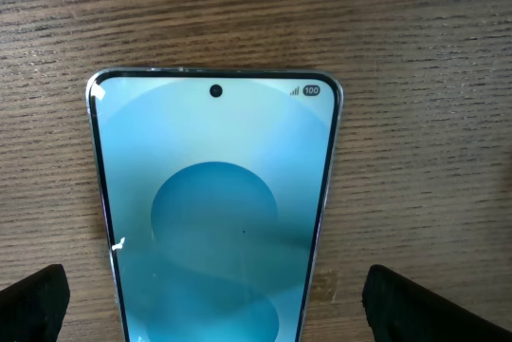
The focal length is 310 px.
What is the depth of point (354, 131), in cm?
10.1
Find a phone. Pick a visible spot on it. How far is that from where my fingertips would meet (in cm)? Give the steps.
Where the fingertips would meet: at (216, 281), depth ≈ 9.5 cm
Phone: at (213, 138), depth ≈ 9.0 cm
Ahead = object depth - fingertip depth = 9.0 - 9.5 = -0.5 cm
Right of the fingertips ≈ -0.1 cm
Down from the fingertips ≈ -4.4 cm
Distance = √(ahead² + right² + down²) = √((-0.5)² + (-0.1)² + (-4.4)²) = 4.4 cm
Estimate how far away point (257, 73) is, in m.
0.087
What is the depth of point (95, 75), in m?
0.086
